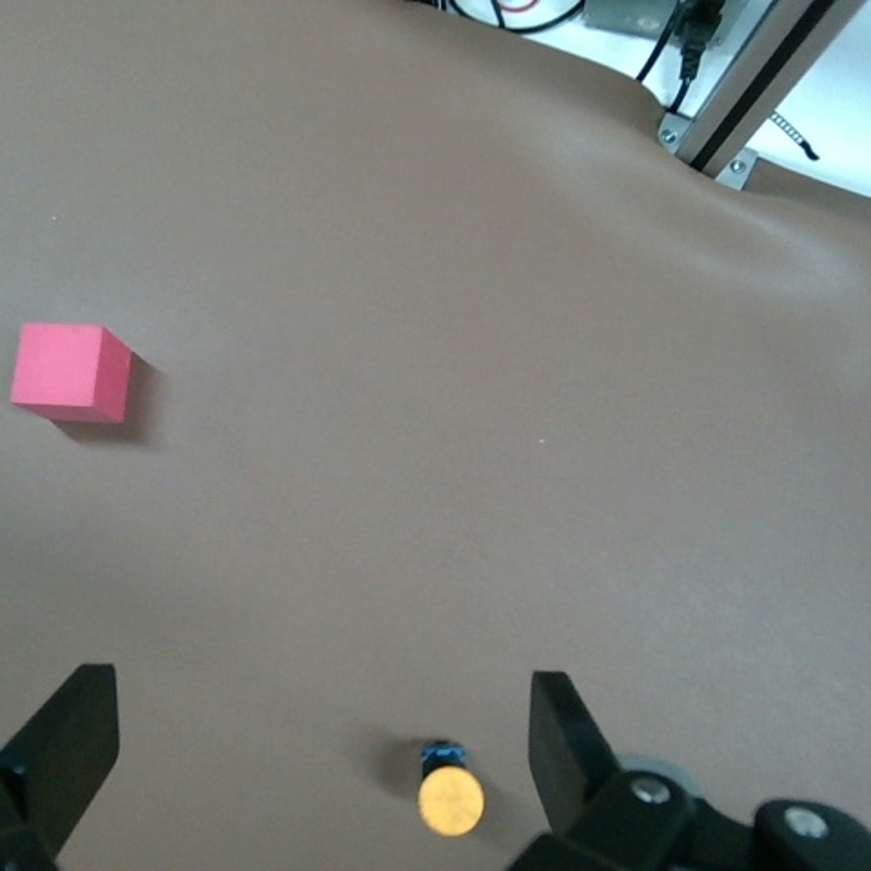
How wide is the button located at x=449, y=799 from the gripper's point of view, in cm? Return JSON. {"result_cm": 3.7}
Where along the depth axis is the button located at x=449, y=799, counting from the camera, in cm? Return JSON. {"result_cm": 41.7}
